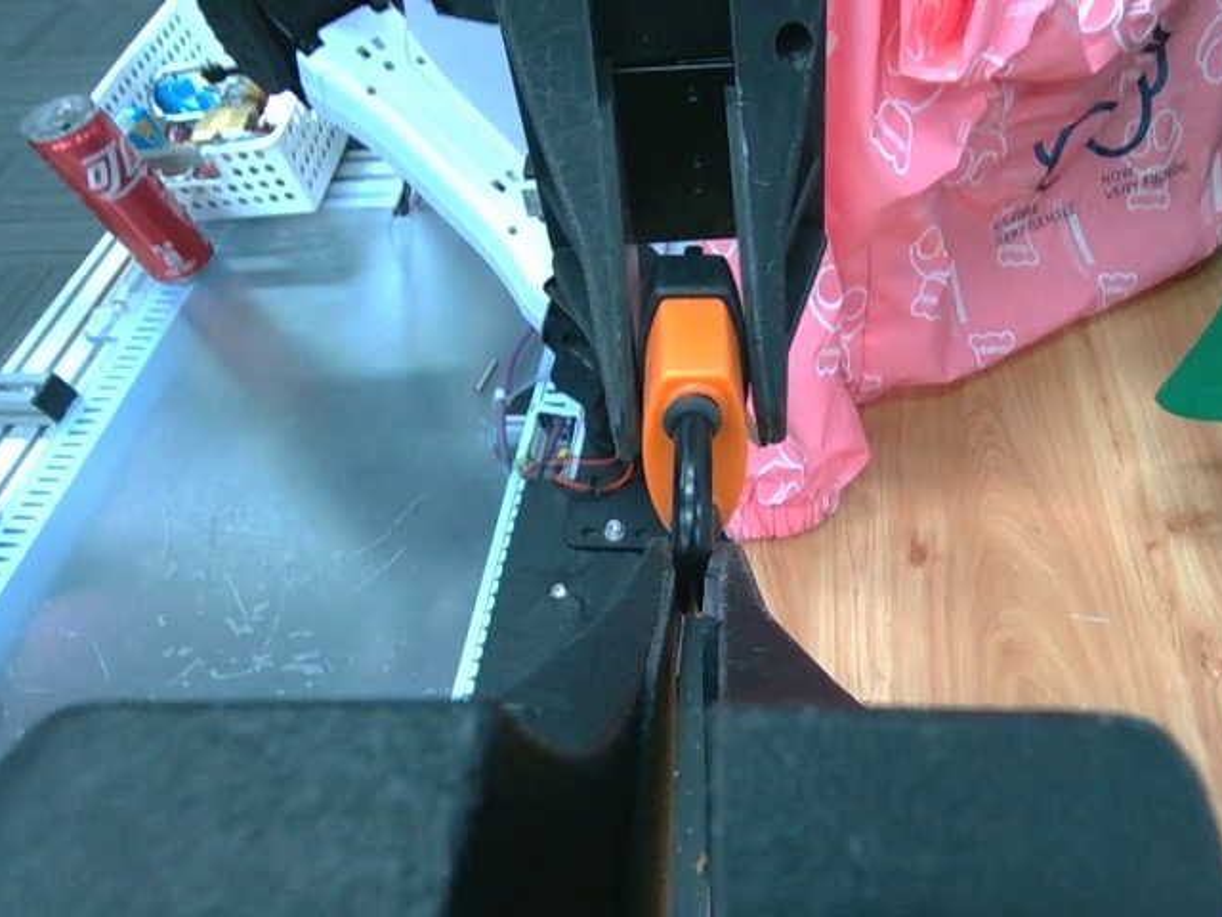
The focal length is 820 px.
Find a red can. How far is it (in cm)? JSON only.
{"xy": [77, 138], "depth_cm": 61.2}
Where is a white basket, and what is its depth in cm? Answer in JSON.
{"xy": [273, 167], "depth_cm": 72.7}
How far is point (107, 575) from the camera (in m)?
0.550
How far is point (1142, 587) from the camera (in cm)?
48.4
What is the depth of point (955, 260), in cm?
53.8
